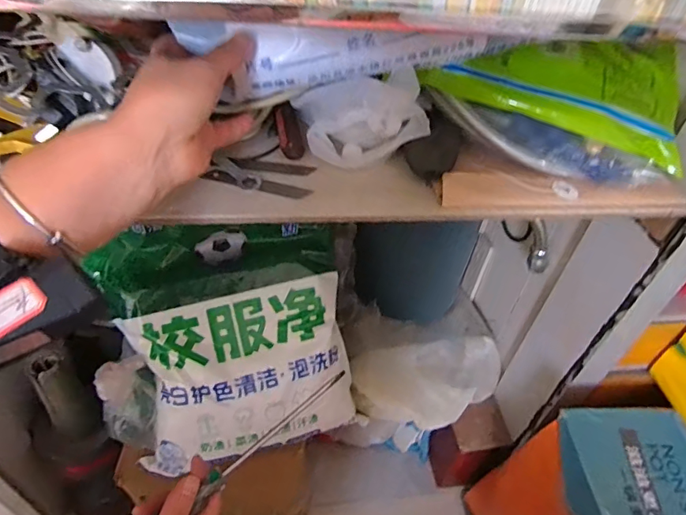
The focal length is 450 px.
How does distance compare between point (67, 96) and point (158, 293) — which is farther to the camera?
point (158, 293)

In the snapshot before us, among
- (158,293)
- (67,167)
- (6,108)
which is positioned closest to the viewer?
(67,167)

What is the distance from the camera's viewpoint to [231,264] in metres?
0.651

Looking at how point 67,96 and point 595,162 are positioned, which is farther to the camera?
point 595,162

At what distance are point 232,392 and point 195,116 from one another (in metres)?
0.438

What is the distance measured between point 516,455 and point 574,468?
13.7 cm

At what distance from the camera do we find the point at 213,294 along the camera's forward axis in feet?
2.106

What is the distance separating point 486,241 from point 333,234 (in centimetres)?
30.8

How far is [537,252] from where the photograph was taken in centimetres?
64.4

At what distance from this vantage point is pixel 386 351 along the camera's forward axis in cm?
77.9

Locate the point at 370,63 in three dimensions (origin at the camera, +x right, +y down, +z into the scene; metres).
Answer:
(0.022, -0.160, 0.375)

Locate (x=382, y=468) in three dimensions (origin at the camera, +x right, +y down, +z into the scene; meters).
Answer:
(0.075, 0.397, 0.856)

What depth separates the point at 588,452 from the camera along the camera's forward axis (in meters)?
0.522

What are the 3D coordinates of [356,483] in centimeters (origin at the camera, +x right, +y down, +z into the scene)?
(2.5, 41.6, 83.8)

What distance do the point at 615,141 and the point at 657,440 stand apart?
39.1cm

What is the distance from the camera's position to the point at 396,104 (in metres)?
0.379

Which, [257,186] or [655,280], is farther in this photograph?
[655,280]

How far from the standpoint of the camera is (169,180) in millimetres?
283

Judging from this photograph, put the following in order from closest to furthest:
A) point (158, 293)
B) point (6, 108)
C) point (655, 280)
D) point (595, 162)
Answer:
point (6, 108) → point (595, 162) → point (655, 280) → point (158, 293)

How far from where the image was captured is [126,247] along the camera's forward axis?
0.631 meters

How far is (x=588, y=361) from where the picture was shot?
0.573 meters

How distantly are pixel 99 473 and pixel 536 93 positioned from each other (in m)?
0.804

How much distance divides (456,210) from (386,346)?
1.443 ft
